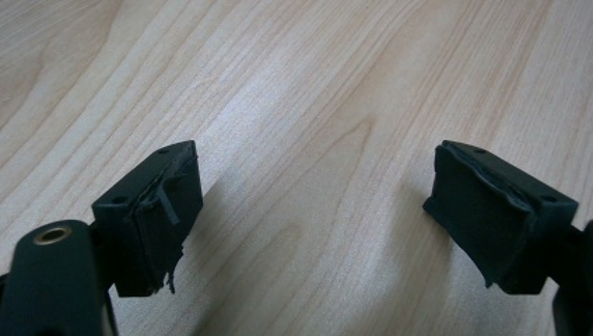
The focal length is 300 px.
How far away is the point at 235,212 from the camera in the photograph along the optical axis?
100 millimetres

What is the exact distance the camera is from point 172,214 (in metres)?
0.073

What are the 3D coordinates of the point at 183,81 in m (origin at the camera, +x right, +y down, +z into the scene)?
(-0.045, -0.034, 0.121)

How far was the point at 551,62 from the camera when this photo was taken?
5.00 inches

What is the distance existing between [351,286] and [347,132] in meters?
0.053

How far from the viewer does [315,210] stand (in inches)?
3.94

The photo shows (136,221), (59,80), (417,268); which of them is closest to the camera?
(136,221)

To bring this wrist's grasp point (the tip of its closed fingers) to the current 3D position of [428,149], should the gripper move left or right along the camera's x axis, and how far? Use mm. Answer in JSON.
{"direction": "right", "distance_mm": 38}

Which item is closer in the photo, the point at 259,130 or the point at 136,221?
the point at 136,221

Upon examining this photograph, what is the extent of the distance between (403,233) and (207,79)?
9.4cm

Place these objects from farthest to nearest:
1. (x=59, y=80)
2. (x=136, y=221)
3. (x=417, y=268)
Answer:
1. (x=59, y=80)
2. (x=417, y=268)
3. (x=136, y=221)

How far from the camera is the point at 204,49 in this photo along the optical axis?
0.128 m

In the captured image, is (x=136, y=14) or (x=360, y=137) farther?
(x=136, y=14)

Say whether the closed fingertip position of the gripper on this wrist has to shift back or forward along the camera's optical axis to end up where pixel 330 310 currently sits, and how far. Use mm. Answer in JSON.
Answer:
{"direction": "back", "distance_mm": 25}

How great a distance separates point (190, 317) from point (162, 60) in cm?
9.9

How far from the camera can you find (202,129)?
0.369 ft

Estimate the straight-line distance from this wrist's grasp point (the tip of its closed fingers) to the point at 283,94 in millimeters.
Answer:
39

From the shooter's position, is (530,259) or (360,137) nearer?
(530,259)

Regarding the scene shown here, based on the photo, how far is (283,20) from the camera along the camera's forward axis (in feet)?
0.445

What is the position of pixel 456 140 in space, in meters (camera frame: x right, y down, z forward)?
(0.060, -0.010, 0.112)

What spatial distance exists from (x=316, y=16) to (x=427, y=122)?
69 millimetres

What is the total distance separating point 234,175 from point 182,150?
1.00 inches

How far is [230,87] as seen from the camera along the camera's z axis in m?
0.120

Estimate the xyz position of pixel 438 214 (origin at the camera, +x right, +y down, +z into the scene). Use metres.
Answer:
(0.046, 0.015, 0.096)

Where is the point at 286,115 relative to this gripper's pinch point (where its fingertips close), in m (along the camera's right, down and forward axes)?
(-0.014, -0.026, 0.003)

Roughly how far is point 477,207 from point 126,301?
0.332 ft

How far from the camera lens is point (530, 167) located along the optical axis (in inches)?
4.23
